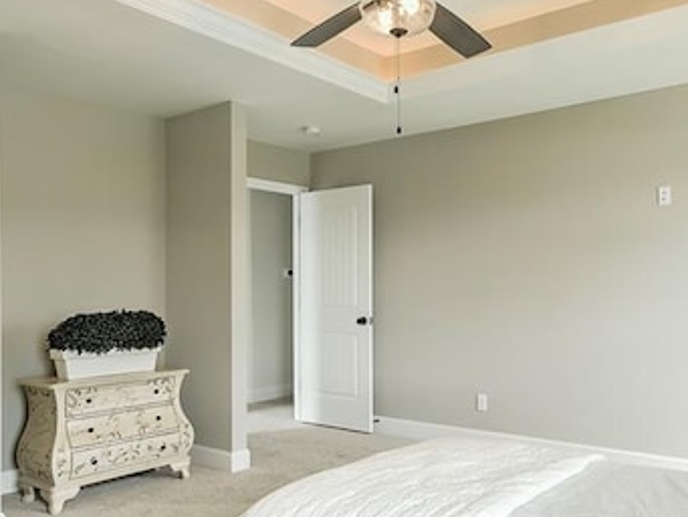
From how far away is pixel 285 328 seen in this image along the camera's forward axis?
7.36m

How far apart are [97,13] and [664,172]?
3178 millimetres

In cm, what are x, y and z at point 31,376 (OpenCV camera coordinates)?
(-184, 71, 416)

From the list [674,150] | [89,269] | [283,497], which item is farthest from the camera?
[89,269]

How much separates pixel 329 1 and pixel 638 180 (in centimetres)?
215

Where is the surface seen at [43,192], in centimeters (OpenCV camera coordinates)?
(-182, -40, 430)

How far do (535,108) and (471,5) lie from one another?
994 millimetres

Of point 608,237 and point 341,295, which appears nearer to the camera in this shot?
point 608,237

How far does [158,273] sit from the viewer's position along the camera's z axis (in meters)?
4.80

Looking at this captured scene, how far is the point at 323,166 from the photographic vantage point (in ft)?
19.1

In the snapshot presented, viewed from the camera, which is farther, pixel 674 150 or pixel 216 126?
pixel 216 126

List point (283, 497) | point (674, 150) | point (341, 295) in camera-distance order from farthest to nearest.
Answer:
point (341, 295) → point (674, 150) → point (283, 497)

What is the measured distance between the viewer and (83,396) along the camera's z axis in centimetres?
378

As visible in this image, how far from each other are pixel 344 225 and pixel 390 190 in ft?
1.63

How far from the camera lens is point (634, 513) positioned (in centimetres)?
150

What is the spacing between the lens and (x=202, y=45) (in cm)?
342

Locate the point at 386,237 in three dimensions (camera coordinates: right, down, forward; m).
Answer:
(0.37, -0.17, 5.34)

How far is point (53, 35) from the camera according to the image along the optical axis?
11.1 ft

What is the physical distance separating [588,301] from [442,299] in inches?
47.0

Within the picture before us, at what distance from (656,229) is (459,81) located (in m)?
1.53

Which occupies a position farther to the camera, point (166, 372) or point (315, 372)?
point (315, 372)

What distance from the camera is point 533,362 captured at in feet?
14.3

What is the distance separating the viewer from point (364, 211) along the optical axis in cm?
534
